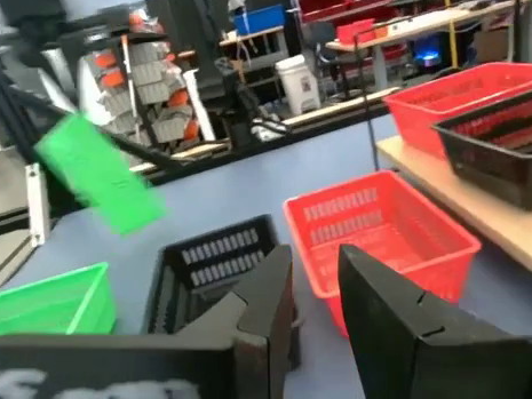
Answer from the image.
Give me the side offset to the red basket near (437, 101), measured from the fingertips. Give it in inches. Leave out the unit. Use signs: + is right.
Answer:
7.0
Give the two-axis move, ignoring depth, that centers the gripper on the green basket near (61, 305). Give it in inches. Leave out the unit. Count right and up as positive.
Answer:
(-8.5, -6.5)
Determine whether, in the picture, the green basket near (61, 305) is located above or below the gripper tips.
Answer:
below
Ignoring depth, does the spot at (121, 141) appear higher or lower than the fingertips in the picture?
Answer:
higher
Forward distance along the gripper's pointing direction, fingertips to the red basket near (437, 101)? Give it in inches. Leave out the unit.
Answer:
13.9
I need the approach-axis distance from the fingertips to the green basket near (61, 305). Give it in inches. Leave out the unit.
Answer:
7.6
